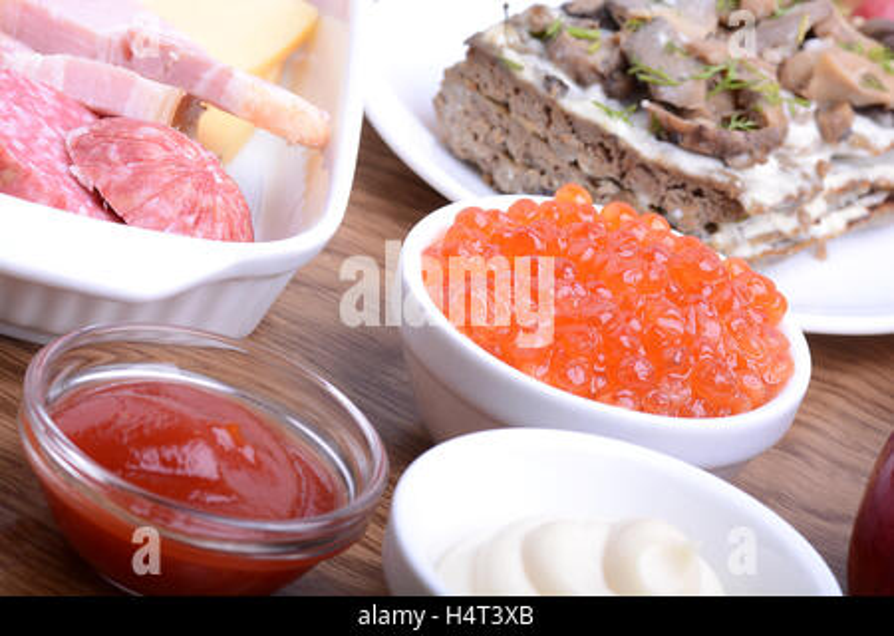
(1) I'm about to grab the glass bowl at x=179, y=525. How wide is it?
Solution: 7.2 centimeters
(2) The mushroom slice at x=724, y=136: how long?
Solution: 3.9 centimeters
(3) Distance of the sliced deli meat at x=159, y=179 from the lens?
Solution: 44.4 centimeters
